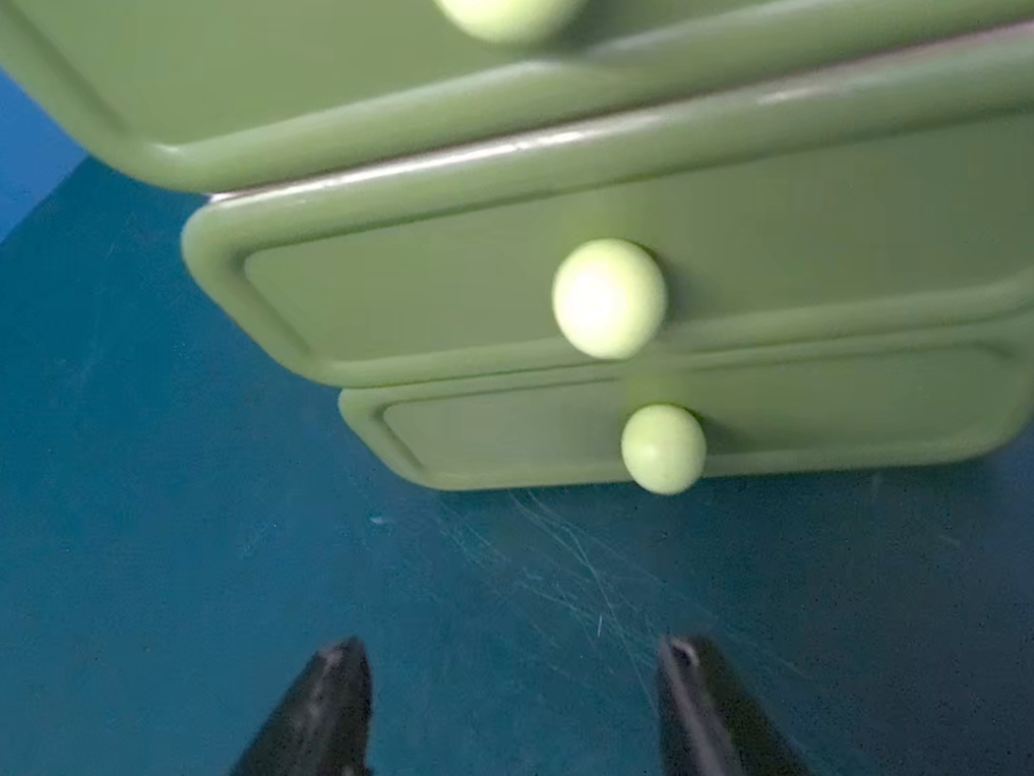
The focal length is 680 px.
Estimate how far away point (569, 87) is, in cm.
11.4
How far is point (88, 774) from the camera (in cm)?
24.3
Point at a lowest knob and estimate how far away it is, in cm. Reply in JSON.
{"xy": [663, 445], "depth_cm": 18.5}
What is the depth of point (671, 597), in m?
0.213
